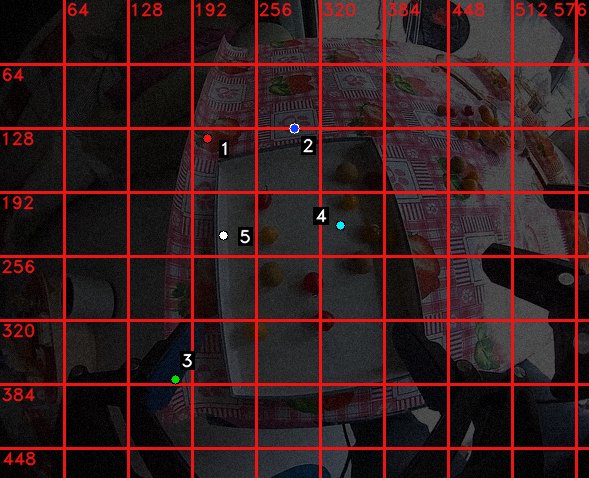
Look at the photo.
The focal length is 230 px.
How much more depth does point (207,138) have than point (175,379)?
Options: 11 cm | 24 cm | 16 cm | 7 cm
24 cm
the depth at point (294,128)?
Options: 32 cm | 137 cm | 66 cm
32 cm
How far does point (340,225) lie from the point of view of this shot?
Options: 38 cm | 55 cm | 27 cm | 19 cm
27 cm
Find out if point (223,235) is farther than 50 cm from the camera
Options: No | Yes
No
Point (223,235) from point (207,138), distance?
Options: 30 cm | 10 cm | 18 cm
18 cm
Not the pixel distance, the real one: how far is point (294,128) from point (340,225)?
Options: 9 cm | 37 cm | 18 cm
18 cm
